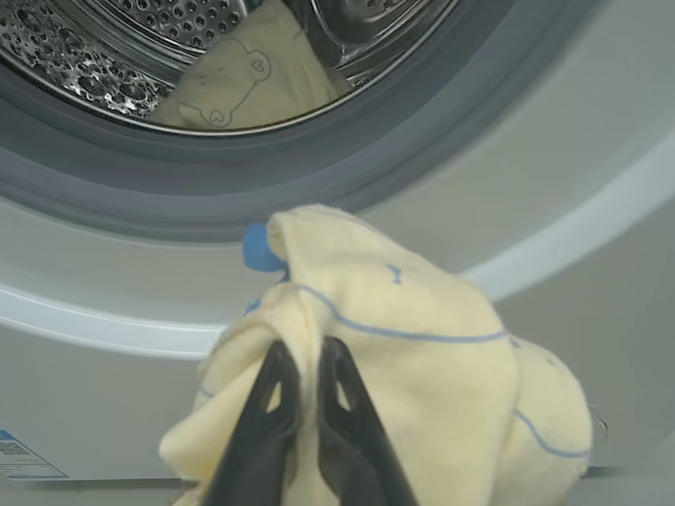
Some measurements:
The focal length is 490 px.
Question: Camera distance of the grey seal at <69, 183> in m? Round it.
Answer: 0.22 meters

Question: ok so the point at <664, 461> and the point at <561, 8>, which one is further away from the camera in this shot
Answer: The point at <664, 461>

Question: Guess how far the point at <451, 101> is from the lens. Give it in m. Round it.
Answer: 0.20 meters

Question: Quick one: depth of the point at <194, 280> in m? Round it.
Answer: 0.27 meters

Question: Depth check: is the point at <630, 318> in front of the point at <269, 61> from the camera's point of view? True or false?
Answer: True

